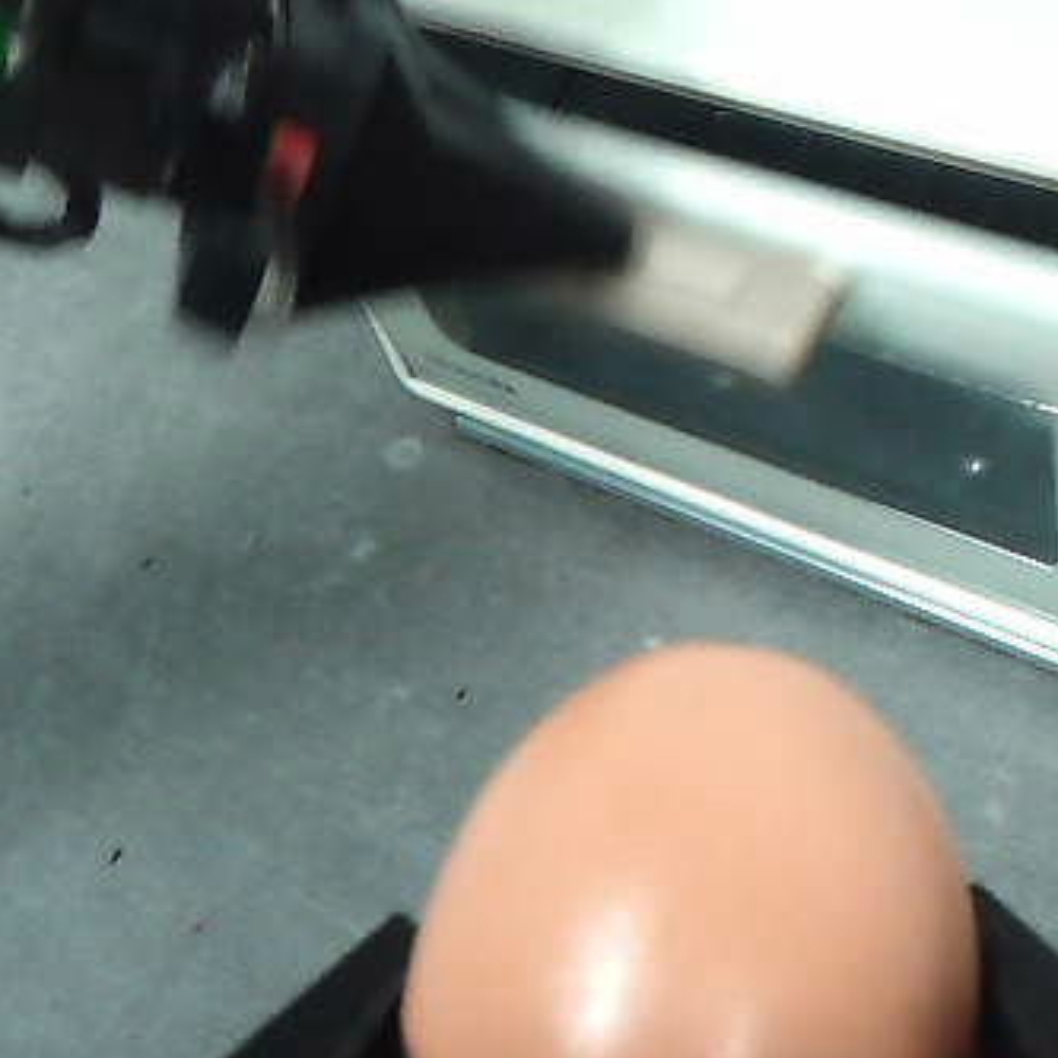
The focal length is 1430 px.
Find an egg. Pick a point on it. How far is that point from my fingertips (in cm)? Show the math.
Where the fingertips would meet: at (691, 946), depth ≈ 12.3 cm
Egg: at (694, 996), depth ≈ 8.7 cm
Ahead = object depth - fingertip depth = 8.7 - 12.3 = -3.6 cm
Right of the fingertips ≈ 0.0 cm
Down from the fingertips ≈ -0.6 cm
Total distance = √(ahead² + right² + down²) = √((-3.6)² + 0.0² + (-0.6)²) = 3.6 cm
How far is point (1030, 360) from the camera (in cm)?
33.7
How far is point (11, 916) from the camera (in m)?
0.46
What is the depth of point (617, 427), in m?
0.49
